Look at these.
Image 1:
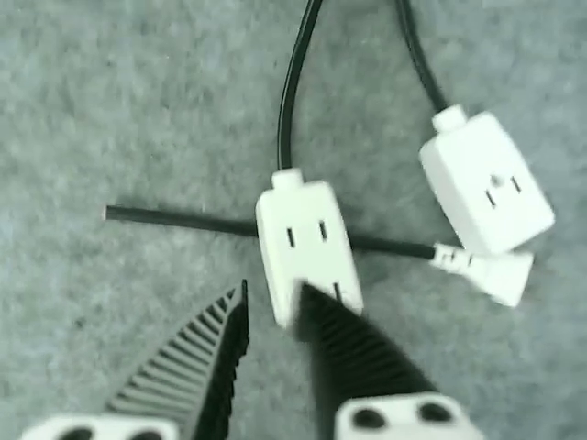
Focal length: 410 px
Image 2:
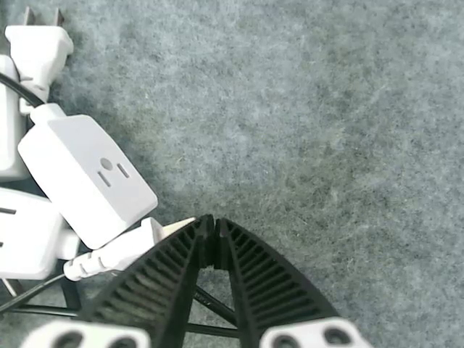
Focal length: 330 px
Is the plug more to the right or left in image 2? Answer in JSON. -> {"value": "left"}
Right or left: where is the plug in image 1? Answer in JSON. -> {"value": "right"}
